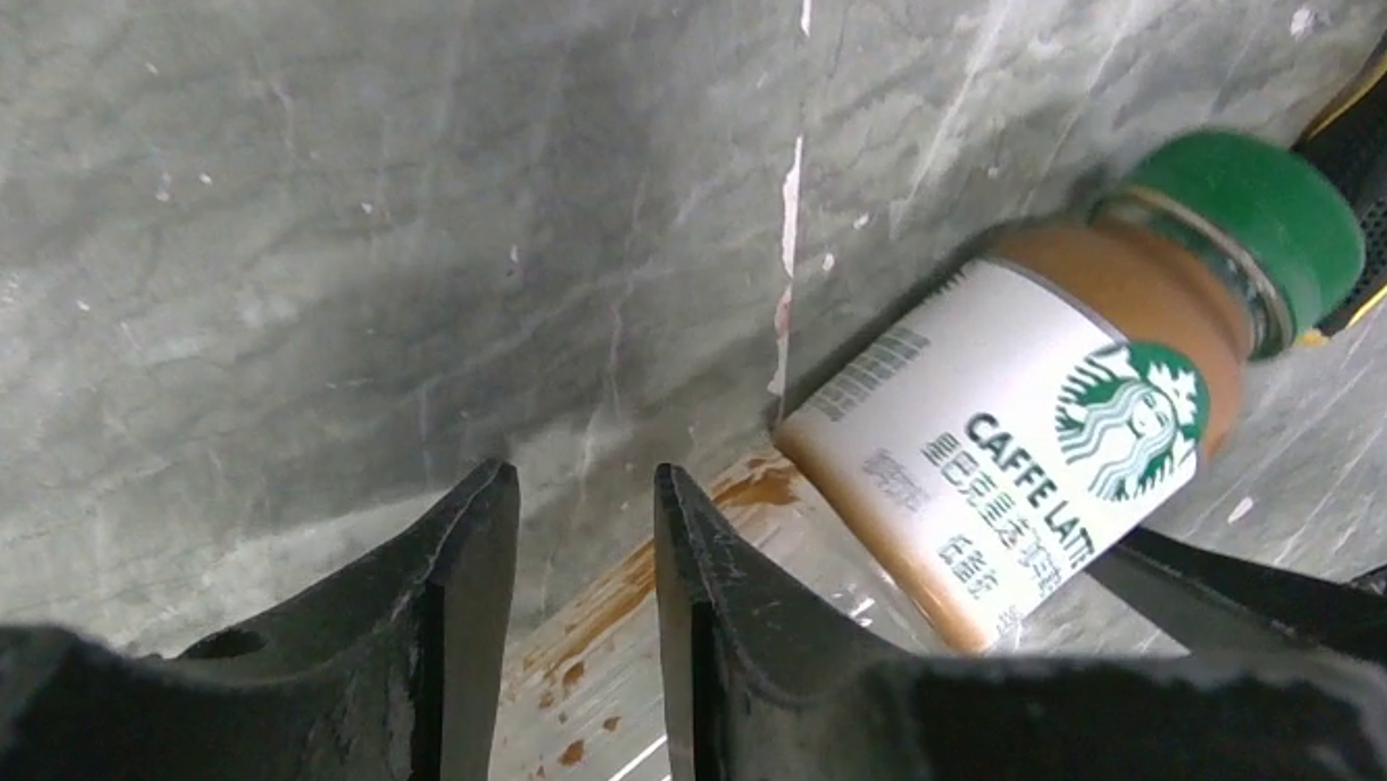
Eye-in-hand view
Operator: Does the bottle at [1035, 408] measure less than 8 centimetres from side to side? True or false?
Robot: true
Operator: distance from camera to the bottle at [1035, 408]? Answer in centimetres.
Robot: around 13.6 centimetres
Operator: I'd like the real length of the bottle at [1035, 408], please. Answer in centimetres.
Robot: around 9.6 centimetres
